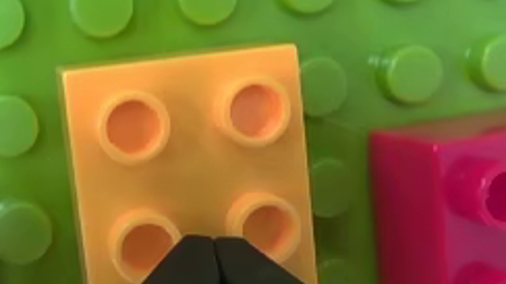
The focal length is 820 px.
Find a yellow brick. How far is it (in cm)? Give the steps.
Location: (185, 173)
Edge pixels: (76, 199), (305, 173)
Size in pixels = √((305 - 76)² + (199 - 173)²) = 230 px
Actual size ≈ 3.2 cm
Depth = focal length × actual size / size in pixels = 820 × 3.2 / 230 = 11.4 cm
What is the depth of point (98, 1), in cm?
12.3
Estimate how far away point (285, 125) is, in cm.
11.1
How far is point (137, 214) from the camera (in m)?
0.110
